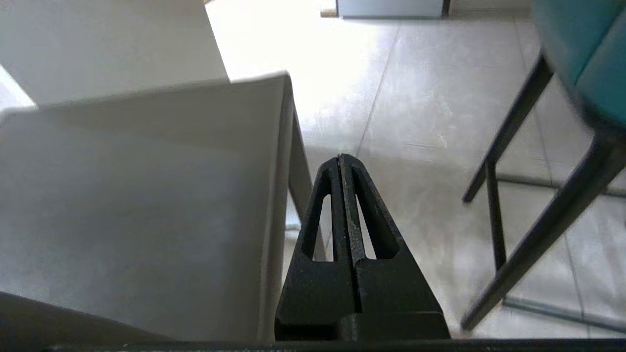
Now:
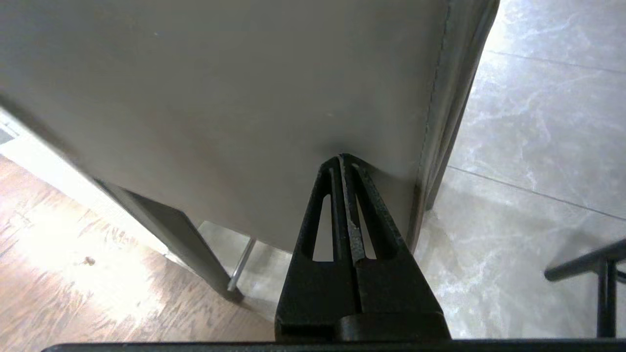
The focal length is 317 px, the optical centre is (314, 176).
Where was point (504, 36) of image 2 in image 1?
[409, 51]
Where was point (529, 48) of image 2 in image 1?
[428, 57]
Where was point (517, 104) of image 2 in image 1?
[425, 94]
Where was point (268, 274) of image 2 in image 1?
hidden
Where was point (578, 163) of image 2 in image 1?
[474, 126]
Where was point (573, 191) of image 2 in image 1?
[473, 144]
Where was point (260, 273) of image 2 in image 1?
hidden
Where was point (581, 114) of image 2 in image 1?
[470, 95]
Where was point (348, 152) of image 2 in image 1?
moved
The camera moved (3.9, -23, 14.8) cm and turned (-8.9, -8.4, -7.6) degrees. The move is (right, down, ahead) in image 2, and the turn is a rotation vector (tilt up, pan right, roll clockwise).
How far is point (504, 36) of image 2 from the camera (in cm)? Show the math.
In image 1: (409, 51)
Lens distortion: small
Corrected for the turn = (409, 51) rotated by (8.9, 8.4, 7.6) degrees = (494, -1)
Disparity in y = -1 - 36 = -37 px
Pixels from centre = -1 - 176 = -177 px
Depth = (focal length * move down - pixels from centre * move ahead) / disparity = (317 * (-23) - (-177) * 14.8) / (-37) = (-7291 - (-2619.6)) / (-37) = -4671.4 / (-37) = 126.3 cm
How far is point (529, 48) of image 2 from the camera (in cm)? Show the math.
In image 1: (428, 57)
Lens distortion: small
Corrected for the turn = (428, 57) rotated by (8.9, 8.4, 7.6) degrees = (516, 8)
Disparity in y = 8 - 48 = -40 px
Pixels from centre = 8 - 176 = -168 px
Depth = (focal length * move down - pixels from centre * move ahead) / disparity = (317 * (-23) - (-168) * 14.8) / (-40) = (-7291 - (-2486.4)) / (-40) = -4804.6 / (-40) = 120.1 cm
